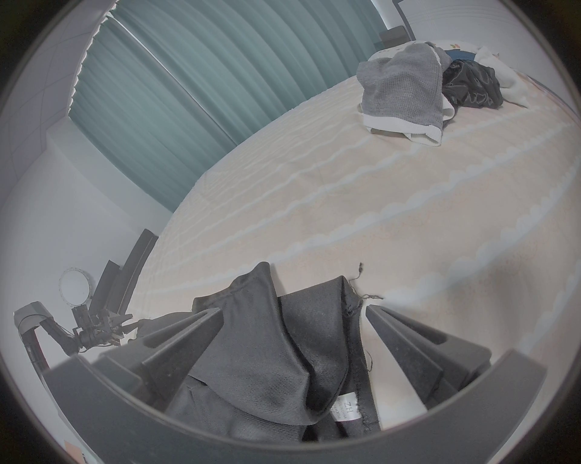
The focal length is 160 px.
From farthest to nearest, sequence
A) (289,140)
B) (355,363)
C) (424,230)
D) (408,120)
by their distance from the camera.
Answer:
(289,140), (408,120), (424,230), (355,363)

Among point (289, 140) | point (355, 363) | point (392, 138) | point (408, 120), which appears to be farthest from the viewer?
point (289, 140)

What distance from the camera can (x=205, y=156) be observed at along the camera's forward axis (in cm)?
148.8

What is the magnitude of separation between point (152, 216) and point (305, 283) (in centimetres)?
273.7

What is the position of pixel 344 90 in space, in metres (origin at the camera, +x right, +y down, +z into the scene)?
(0.236, -0.619, 0.524)

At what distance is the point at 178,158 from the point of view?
148.5cm

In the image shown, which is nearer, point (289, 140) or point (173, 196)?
point (289, 140)

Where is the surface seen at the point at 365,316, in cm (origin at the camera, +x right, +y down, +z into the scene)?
(5.1, 5.8, 9.3)

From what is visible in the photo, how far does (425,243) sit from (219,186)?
64.7cm

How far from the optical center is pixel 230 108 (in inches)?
44.21

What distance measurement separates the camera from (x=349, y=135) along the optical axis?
0.258 metres

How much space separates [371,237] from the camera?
135 mm

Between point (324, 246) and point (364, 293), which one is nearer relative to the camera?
point (364, 293)

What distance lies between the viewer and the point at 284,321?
0.126 metres

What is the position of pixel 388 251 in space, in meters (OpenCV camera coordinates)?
(0.082, 0.016, 0.120)

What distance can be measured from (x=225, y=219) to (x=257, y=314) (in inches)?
9.90

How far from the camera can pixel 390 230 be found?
0.128 meters

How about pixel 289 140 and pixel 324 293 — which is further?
pixel 289 140

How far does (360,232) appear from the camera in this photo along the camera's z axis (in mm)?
144

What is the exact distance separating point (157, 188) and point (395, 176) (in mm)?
2739

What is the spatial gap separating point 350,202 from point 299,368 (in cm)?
16.6

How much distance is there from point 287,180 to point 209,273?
0.715 ft

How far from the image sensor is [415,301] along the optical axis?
0.288 ft
